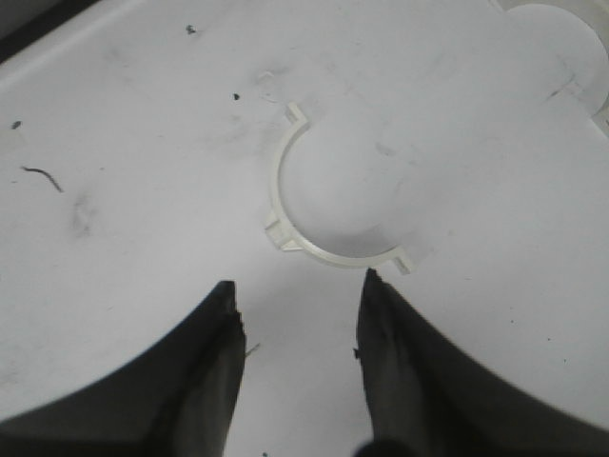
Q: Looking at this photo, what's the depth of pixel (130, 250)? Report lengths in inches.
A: 13.1 in.
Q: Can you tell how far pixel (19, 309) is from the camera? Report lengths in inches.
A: 12.6 in.
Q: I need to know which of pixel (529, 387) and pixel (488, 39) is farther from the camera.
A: Pixel (488, 39).
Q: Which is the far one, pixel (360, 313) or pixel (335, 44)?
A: Pixel (335, 44).
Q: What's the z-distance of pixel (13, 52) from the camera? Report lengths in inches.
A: 14.0 in.
